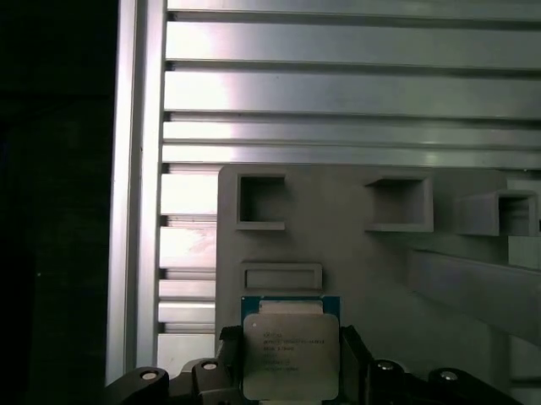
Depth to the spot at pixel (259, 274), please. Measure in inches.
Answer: It's roughly 9.2 inches from the lens.
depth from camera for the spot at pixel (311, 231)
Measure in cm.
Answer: 24.7 centimetres.
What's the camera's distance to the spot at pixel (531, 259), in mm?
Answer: Roughly 256 millimetres from the viewpoint.
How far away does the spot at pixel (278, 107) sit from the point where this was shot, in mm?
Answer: 257 millimetres.
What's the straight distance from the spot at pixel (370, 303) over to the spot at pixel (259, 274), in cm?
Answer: 8.6 centimetres or so.
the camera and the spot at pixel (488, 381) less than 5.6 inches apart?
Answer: no
